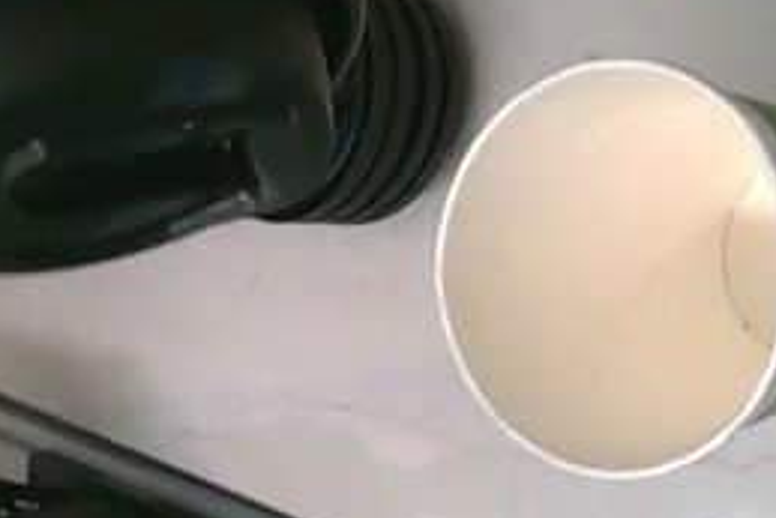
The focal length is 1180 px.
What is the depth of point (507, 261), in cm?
28.7
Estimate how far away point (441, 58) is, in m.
0.390
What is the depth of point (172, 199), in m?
0.184
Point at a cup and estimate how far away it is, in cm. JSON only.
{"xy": [669, 256], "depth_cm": 32.1}
